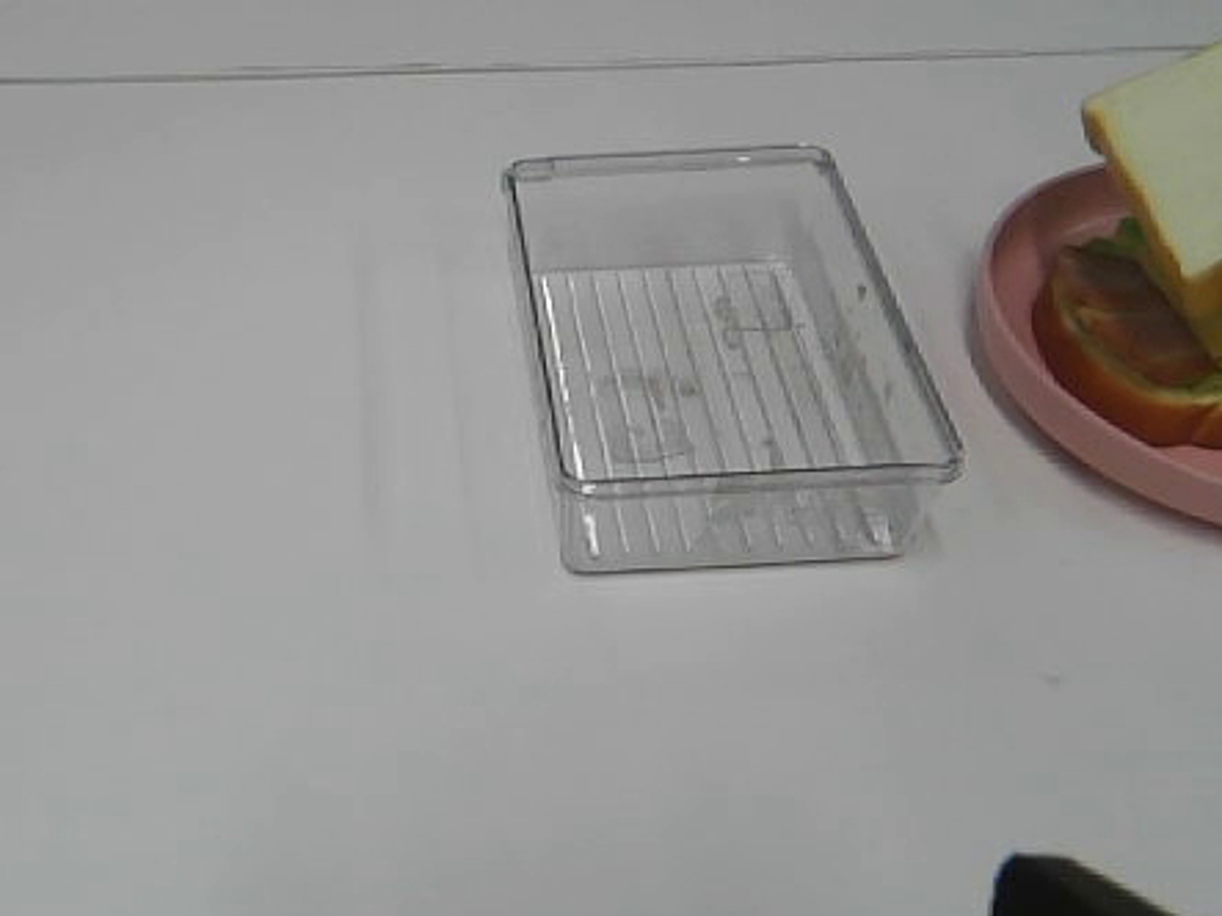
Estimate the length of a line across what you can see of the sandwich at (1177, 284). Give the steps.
Real span ≈ 13.6 cm
Edges: (1177, 62), (1177, 442)
Span in pixels = 442 - 62 = 380 px
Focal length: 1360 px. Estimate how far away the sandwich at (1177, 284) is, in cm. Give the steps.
Distance = focal length · real span / span in pixels = 1360 · 13.6 / 380 = 48.7 cm
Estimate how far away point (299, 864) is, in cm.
40.4
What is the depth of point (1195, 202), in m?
0.477
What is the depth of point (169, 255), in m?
0.599
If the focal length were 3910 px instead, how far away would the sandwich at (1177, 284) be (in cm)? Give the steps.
Distance = focal length · real span / span in pixels = 3910 · 13.6 / 380 = 139.9 cm
